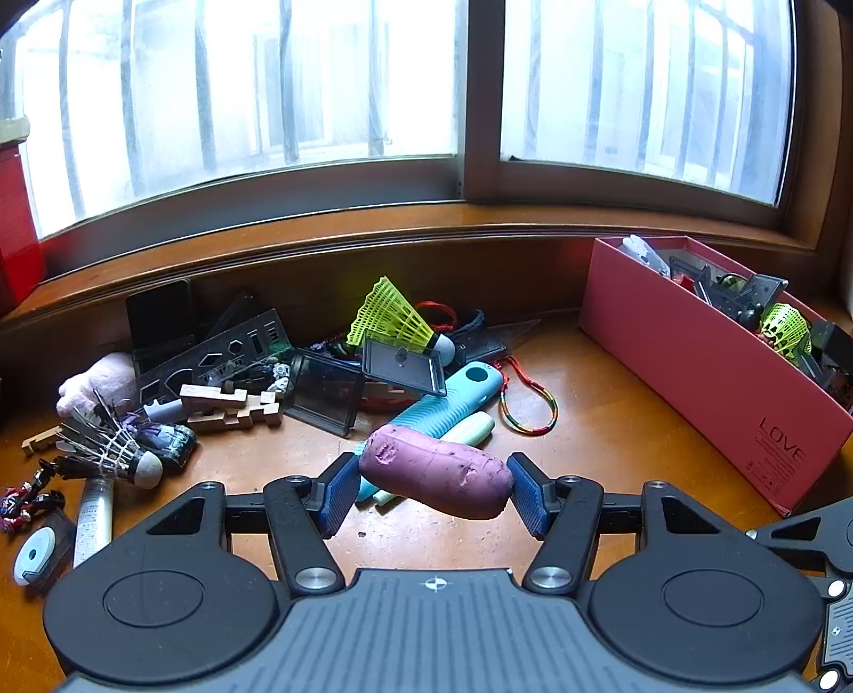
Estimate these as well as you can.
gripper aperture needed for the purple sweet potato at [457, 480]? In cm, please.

approx. 2.4 centimetres

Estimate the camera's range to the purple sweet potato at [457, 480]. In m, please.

approx. 0.133 metres

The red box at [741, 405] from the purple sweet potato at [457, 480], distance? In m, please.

approx. 0.234 metres

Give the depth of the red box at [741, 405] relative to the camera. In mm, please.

approx. 226 millimetres

